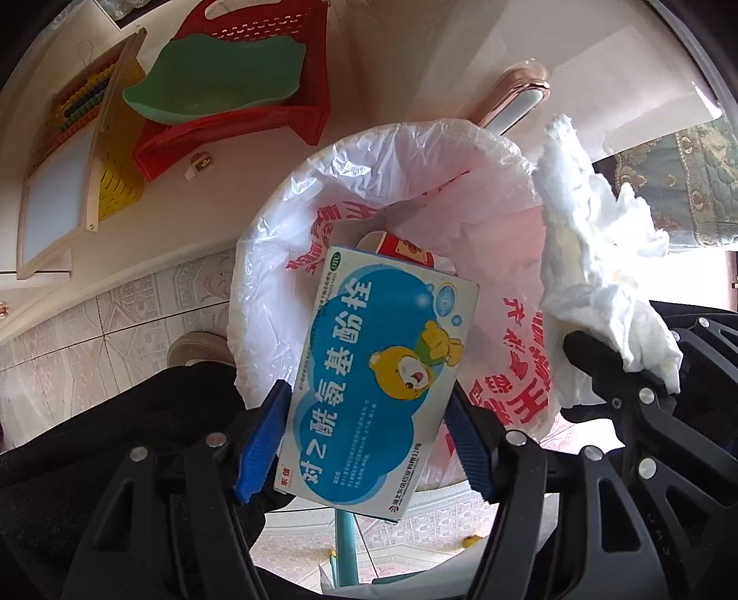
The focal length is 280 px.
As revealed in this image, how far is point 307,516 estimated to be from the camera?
1.438ft

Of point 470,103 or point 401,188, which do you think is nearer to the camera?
point 470,103

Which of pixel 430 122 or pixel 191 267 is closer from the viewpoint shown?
pixel 430 122

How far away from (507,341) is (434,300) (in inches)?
6.25

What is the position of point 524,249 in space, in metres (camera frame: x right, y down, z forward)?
(0.120, -0.046, 0.187)

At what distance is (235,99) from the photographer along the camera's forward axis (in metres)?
0.246

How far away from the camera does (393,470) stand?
0.328ft

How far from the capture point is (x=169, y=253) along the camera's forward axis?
0.281 metres

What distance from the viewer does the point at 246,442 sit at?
74mm

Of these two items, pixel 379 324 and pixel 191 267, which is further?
pixel 191 267

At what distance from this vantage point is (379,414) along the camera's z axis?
0.331ft

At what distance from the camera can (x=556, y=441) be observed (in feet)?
1.597

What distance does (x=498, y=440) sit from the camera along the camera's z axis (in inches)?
2.96

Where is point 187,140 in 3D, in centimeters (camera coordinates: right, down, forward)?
(-17.7, -16.9, 20.2)

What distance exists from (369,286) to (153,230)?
33.1 centimetres

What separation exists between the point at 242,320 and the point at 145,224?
27.2 centimetres

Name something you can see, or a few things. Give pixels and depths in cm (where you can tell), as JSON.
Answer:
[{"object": "green basin", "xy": [222, 78]}, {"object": "printed shopping bag", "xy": [350, 184], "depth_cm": 16.5}, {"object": "red plastic basket", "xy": [259, 116], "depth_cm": 18.0}, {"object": "blue medicine box", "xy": [369, 368], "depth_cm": 10.1}]

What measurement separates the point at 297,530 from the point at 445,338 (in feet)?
1.903
